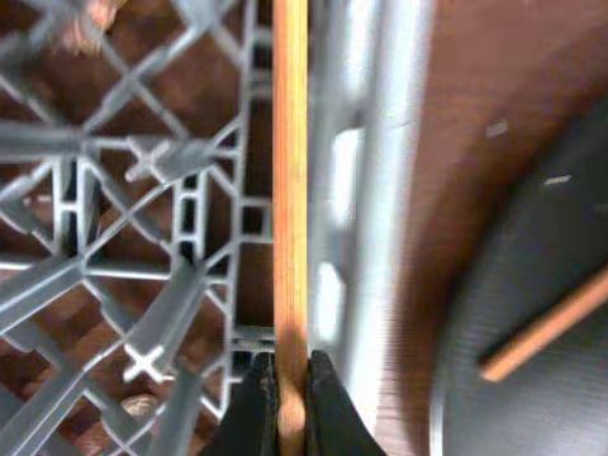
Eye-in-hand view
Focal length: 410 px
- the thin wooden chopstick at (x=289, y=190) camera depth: 8.7 centimetres
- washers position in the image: washers not visible
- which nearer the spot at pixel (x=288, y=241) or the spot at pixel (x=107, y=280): the spot at pixel (x=288, y=241)
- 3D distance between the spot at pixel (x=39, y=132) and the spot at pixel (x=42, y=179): 4.6 centimetres
